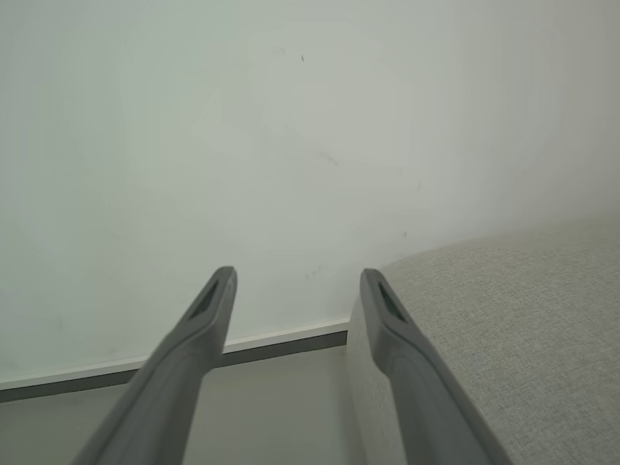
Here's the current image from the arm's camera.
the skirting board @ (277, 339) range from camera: 69.3 centimeters
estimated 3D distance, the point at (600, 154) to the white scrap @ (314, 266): not found
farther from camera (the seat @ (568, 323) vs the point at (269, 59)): the point at (269, 59)
